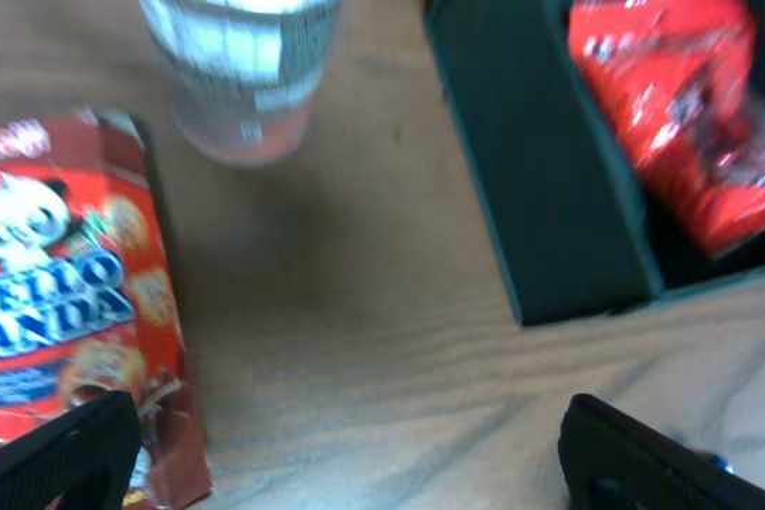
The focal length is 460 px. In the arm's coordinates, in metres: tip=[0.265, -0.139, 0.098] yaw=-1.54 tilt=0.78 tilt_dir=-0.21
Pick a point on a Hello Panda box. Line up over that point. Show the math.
Hello Panda box: at (54, 319)
Going straight down, the gripper lands at: (284, 404)
Gap right in the picture ≈ -0.079 m
Gap up in the picture ≈ 0.026 m
Picture right, in the arm's axes = (cos(yaw), sin(yaw)) = (cos(-1.54), sin(-1.54)) = (0.031, -1.000)
Picture up, in the arm's axes = (-sin(yaw), cos(yaw)) = (1.000, 0.031)
Move = gap right · picture right + gap up · picture up = -0.079 · (0.031, -1.000) + 0.026 · (1.000, 0.031) = (0.024, 0.080) m
Goal = tip + move = (0.265, -0.139) + (0.024, 0.080) = (0.289, -0.059) m
Length of the move = √(0.024² + 0.080²) = 0.084 m
Already lined up (within 0.02 m)? 0.084 ≥ 0.02, so no
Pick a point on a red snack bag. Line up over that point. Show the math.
Red snack bag: at (662, 50)
Going straight down, the gripper lands at: (284, 404)
Gap right in the picture ≈ 0.195 m
Gap up in the picture ≈ 0.187 m
Picture right, in the arm's axes = (cos(yaw), sin(yaw)) = (cos(-1.54), sin(-1.54)) = (0.031, -1.000)
Picture up, in the arm's axes = (-sin(yaw), cos(yaw)) = (1.000, 0.031)
Move = gap right · picture right + gap up · picture up = 0.195 · (0.031, -1.000) + 0.187 · (1.000, 0.031) = (0.193, -0.189) m
Goal = tip + move = (0.265, -0.139) + (0.193, -0.189) = (0.458, -0.328) m
Length of the move = √(0.193² + (-0.189)²) = 0.270 m
Already lined up (within 0.02 m)? 0.270 ≥ 0.02, so no
